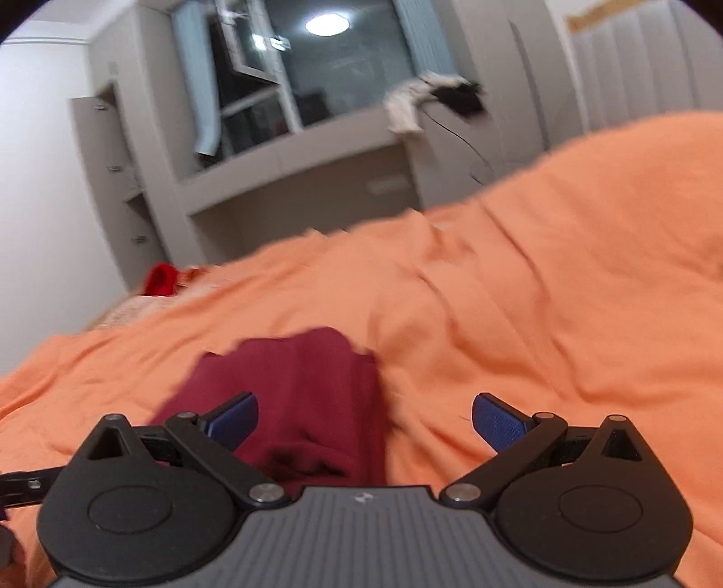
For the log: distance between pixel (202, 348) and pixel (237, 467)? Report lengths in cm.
Around 43.1 cm
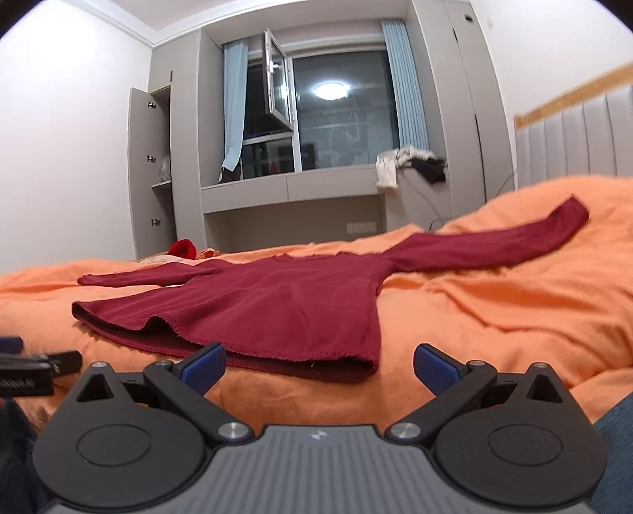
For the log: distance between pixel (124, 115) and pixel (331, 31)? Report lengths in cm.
Around 202.5 cm
